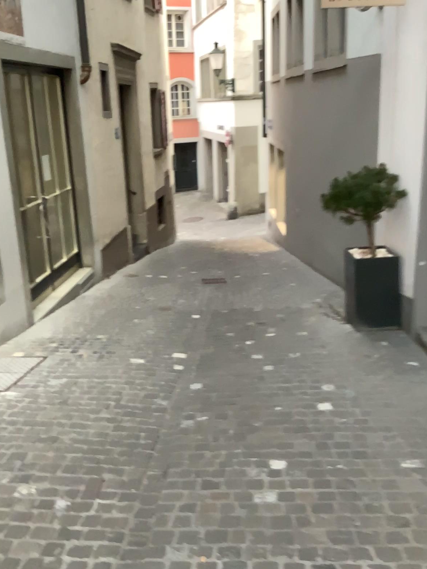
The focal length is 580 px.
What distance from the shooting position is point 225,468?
3012 millimetres

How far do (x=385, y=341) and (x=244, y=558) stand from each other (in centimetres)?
307

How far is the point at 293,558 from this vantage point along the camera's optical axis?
2303 millimetres

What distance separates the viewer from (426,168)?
4.58 meters

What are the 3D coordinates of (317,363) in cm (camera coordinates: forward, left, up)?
(456, -81, -61)

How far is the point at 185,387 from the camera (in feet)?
13.6

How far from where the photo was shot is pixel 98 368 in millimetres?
4530

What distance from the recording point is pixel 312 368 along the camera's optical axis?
14.6ft

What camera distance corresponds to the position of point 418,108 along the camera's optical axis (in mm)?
4636

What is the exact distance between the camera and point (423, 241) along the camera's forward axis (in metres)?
4.73

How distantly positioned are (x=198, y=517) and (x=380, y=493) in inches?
33.1

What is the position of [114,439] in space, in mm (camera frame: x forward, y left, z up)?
(3371, 570, -891)

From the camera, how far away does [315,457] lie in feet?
10.1

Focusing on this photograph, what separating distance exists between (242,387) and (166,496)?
1428 mm

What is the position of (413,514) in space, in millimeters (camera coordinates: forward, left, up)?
(2534, -853, -986)
